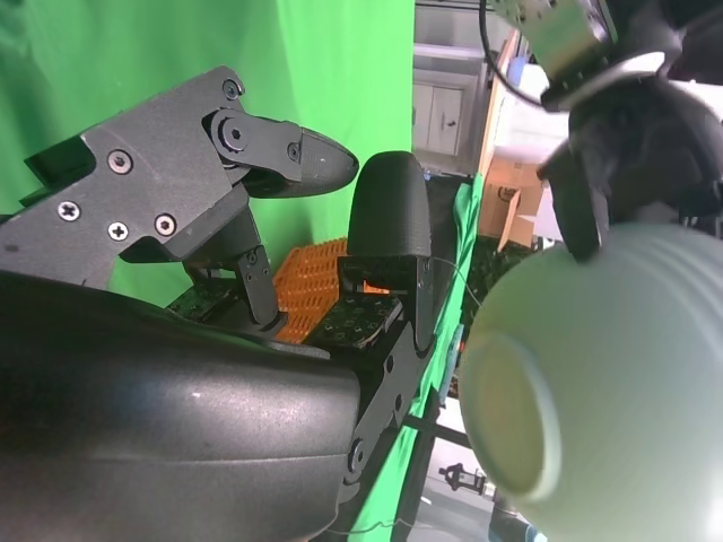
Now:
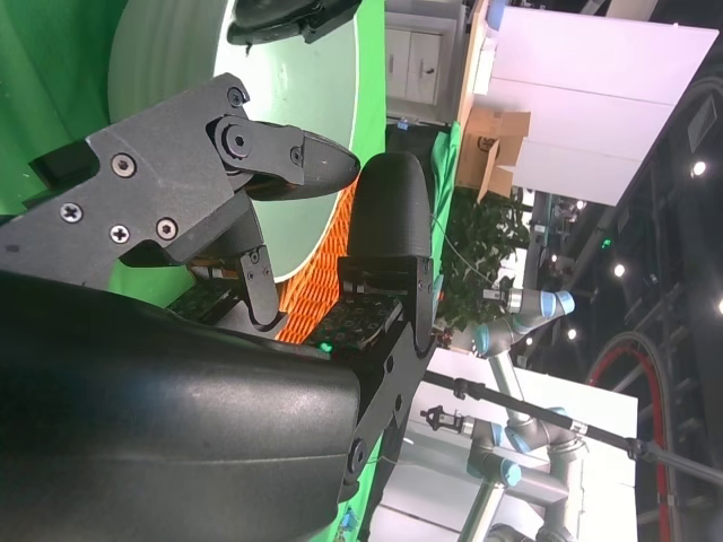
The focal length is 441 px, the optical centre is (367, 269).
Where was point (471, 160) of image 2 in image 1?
[492, 210]
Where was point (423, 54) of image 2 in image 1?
[444, 108]
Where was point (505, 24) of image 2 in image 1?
[525, 81]
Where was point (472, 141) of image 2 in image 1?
[493, 191]
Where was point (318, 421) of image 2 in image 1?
moved
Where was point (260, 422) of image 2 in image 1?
moved
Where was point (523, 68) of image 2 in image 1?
[543, 121]
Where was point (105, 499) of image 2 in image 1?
on the gripper
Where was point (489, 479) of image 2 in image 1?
out of view
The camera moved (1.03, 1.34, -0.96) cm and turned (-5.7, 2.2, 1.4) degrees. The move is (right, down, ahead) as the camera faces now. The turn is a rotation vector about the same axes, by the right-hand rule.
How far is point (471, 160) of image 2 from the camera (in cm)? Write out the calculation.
Match in image 1: (492, 210)
Lens distortion: small
Corrected for the turn = (492, 210) rotated by (5.7, -2.2, -1.4) degrees = (474, 163)
Shift in x = 474 - 471 = 3 px, too small to triangulate
Depth ≈ 224.9 cm
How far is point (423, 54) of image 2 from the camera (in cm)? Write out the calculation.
Match in image 1: (444, 108)
Lens distortion: small
Corrected for the turn = (444, 108) rotated by (5.7, -2.2, -1.4) degrees = (425, 56)
Shift in x = 425 - 423 = 2 px, too small to triangulate
Depth ≈ 197.0 cm
